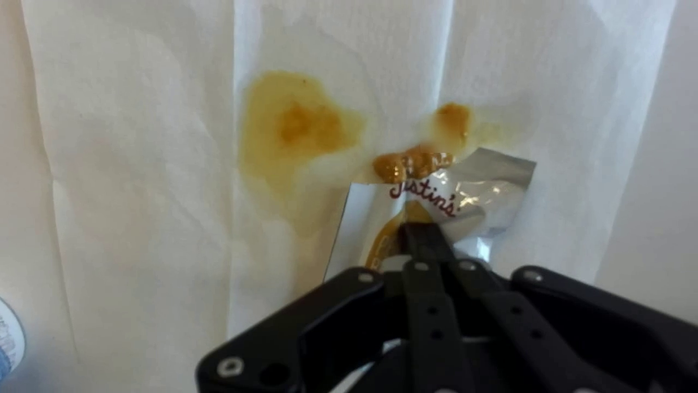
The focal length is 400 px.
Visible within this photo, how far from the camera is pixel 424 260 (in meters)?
0.131

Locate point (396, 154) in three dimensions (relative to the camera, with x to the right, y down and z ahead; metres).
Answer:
(0.019, -0.018, 0.168)

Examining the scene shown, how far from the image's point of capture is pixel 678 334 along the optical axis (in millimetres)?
95

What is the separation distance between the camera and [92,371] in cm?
21.1

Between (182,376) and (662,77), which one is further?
(182,376)

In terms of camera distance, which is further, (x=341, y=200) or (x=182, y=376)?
(x=182, y=376)

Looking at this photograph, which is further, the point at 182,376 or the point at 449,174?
the point at 182,376

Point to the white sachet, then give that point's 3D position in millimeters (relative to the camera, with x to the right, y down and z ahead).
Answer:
(431, 201), at (33, 1, 163)

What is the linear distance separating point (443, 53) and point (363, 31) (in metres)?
0.032

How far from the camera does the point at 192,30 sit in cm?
15.8

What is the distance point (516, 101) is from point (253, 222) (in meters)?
0.123

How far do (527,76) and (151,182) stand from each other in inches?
6.46

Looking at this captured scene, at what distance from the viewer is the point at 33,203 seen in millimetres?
183

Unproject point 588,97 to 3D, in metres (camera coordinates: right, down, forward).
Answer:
(0.094, -0.040, 0.159)

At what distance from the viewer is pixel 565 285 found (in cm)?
11.5

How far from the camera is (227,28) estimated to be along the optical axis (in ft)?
0.515

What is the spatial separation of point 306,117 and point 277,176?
0.093 ft

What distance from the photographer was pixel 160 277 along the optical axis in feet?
0.629
